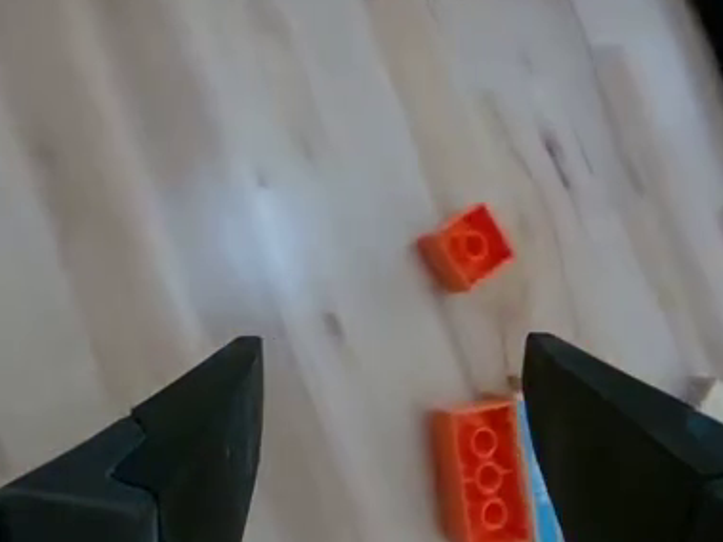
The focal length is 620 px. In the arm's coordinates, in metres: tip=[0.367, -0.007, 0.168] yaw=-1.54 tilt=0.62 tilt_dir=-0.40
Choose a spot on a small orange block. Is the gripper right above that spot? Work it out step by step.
Small orange block: pixel (464, 249)
Where the gripper would land: (243, 378)
Error right in the image ≈ 0.098 m
Error up in the image ≈ 0.059 m
Image right, in the arm's axes = (cos(yaw), sin(yaw)) = (cos(-1.54), sin(-1.54)) = (0.031, -1.000)
Image up, in the arm's axes = (-sin(yaw), cos(yaw)) = (1.000, 0.031)
Move = error right · image right + error up · image up = 0.098 · (0.031, -1.000) + 0.059 · (1.000, 0.031) = (0.062, -0.096) m
Goal = tip + move = (0.367, -0.007) + (0.062, -0.096) = (0.429, -0.103) m
Distance to move = √(0.062² + (-0.096)²) = 0.114 m
Lined up (within 0.02 m)? 0.114 ≥ 0.02, so no
